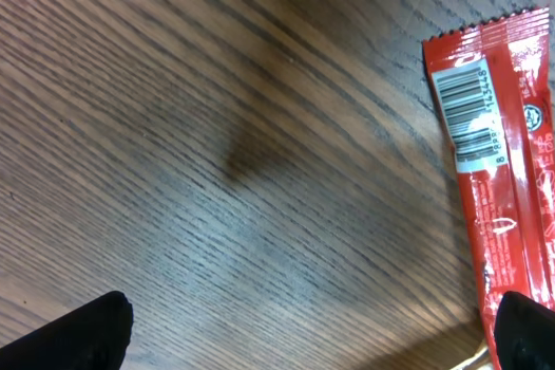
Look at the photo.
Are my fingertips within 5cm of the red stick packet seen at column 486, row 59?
No
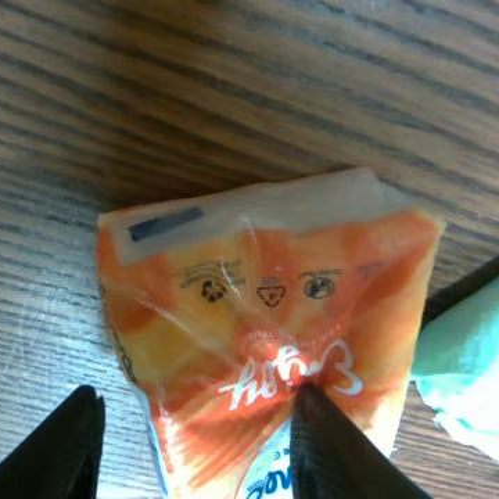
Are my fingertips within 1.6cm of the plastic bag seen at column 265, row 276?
No
